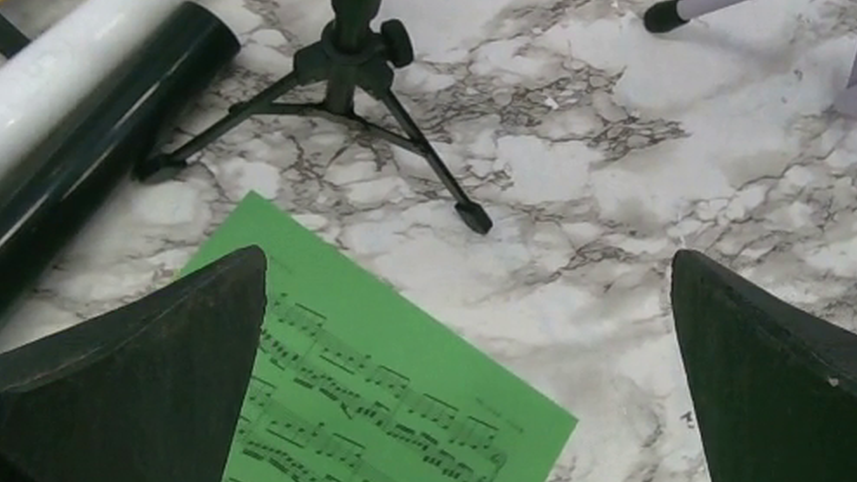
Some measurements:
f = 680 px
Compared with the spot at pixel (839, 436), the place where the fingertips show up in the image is higher.
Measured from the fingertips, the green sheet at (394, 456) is 0.221 meters away.
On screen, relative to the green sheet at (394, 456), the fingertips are higher.
